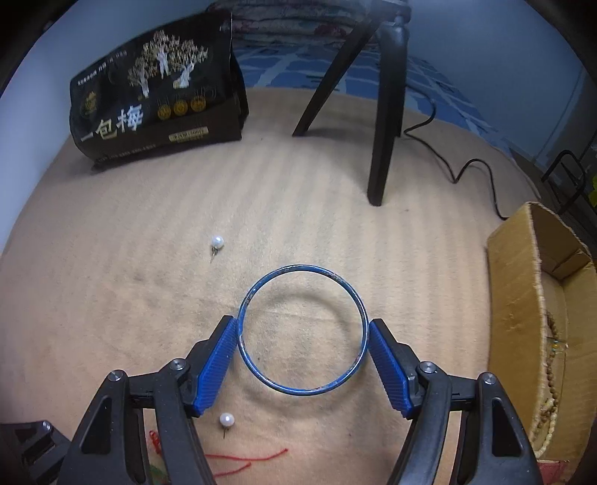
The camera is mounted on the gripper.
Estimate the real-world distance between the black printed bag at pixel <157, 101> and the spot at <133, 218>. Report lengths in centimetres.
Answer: about 12.6cm
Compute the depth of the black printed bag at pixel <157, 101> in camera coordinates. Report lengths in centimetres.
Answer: about 16.0cm
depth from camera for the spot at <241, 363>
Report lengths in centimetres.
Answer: about 12.0cm
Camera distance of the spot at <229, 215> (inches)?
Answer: about 6.7in
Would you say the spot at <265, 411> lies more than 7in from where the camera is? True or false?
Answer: false
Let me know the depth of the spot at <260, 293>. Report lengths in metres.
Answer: about 0.141m
